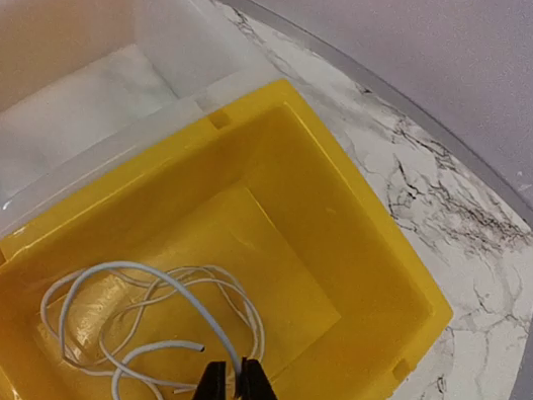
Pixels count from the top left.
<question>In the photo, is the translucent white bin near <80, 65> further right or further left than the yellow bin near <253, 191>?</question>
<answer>left</answer>
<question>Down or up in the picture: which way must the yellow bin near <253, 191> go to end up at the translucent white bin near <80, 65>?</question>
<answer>up</answer>
